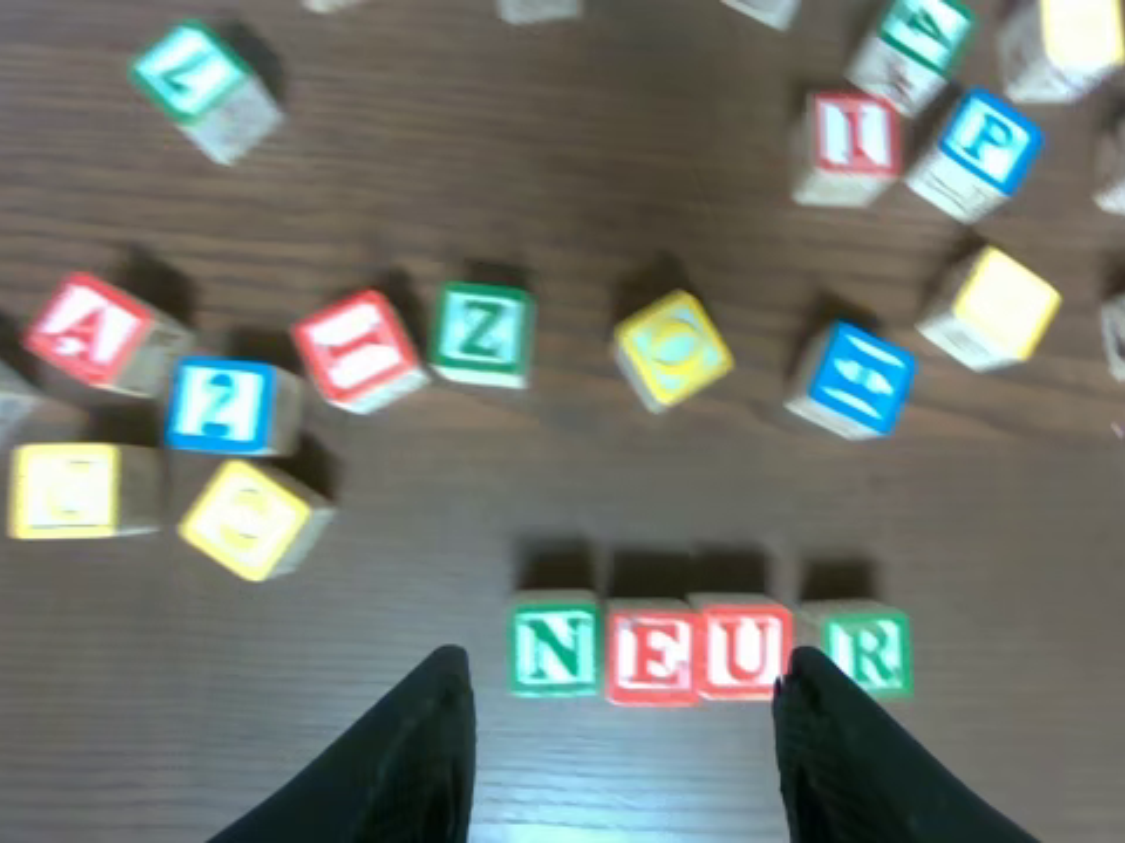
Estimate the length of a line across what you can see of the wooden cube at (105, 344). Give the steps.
Physical size ≈ 3.2 cm
Endpoints: (84, 383), (132, 298)
Apparent size = √((132 − 84)² + (383 − 298)²) = 98 px
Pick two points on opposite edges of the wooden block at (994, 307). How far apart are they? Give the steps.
Physical size ≈ 4.0 cm
Endpoints: (960, 362), (1021, 265)
Apparent size = √((1021 − 960)² + (362 − 265)²) = 115 px
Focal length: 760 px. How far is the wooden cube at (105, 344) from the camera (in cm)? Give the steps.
Distance from the camera = focal length × physical size ÷ apparent size = 760 × 3.2 ÷ 98 = 24.8 cm
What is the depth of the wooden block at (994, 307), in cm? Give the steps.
Distance from the camera = focal length × physical size ÷ apparent size = 760 × 4.0 ÷ 115 = 26.4 cm
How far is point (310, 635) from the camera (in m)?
0.271
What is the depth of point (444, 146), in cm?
29.0
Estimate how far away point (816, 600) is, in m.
0.286
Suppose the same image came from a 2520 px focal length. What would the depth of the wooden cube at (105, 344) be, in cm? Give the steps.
Distance from the camera = focal length × physical size ÷ apparent size = 2520 × 3.2 ÷ 98 = 82.3 cm
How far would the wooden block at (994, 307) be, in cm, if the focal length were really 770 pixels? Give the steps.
Distance from the camera = focal length × physical size ÷ apparent size = 770 × 4.0 ÷ 115 = 26.8 cm
